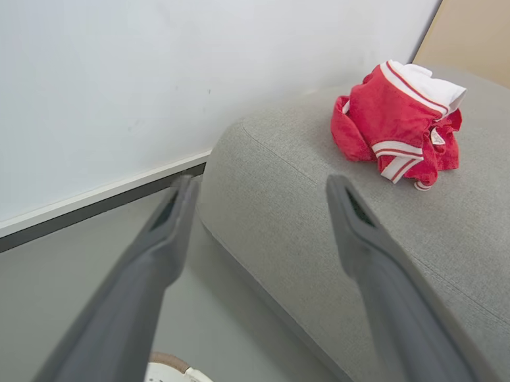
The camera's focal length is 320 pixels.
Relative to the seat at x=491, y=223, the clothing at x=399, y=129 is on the left in the image.
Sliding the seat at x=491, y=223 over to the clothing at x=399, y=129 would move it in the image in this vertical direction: up.
